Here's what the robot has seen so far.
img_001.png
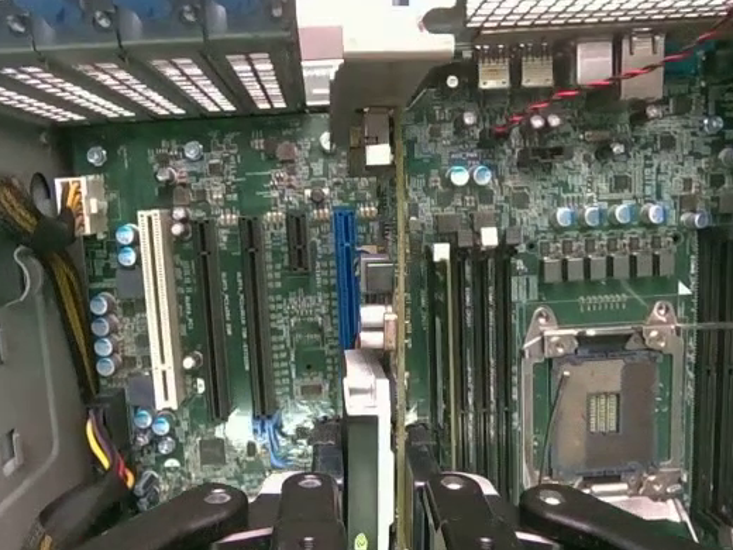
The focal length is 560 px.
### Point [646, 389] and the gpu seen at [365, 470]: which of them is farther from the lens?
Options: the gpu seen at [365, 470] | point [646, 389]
point [646, 389]

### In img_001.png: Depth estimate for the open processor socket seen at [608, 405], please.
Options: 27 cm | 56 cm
27 cm

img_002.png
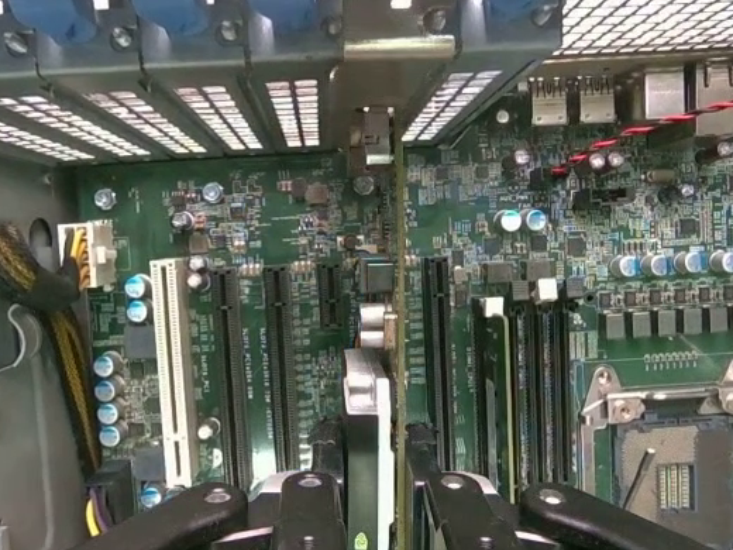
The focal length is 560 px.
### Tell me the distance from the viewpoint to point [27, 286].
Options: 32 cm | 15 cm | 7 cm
15 cm

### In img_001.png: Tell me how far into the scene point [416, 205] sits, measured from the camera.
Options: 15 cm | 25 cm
25 cm

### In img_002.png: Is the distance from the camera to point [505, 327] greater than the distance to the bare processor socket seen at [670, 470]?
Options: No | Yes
No

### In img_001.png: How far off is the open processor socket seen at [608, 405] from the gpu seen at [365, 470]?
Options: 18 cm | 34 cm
18 cm

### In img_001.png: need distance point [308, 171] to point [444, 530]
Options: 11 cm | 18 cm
18 cm

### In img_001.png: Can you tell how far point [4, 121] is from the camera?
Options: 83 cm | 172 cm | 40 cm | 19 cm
19 cm

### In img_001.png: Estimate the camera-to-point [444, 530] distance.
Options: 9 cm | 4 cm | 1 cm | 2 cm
9 cm

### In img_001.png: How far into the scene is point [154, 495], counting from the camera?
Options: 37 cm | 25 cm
25 cm

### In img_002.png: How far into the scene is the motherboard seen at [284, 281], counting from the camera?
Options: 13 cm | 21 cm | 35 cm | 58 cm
21 cm

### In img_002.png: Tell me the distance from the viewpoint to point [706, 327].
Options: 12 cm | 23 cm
23 cm

